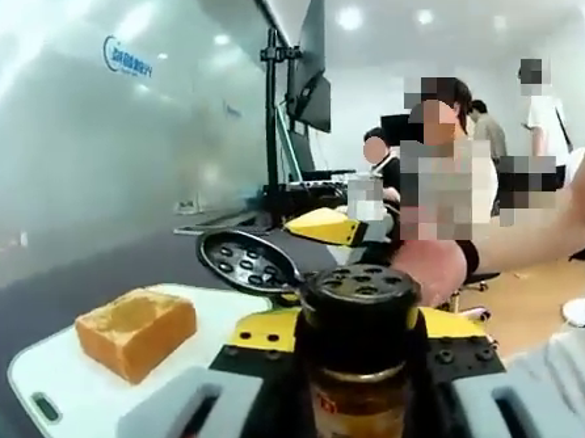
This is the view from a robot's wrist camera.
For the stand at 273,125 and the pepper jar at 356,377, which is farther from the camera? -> stand
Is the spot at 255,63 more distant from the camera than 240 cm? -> no
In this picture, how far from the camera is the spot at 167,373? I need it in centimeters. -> 17.1
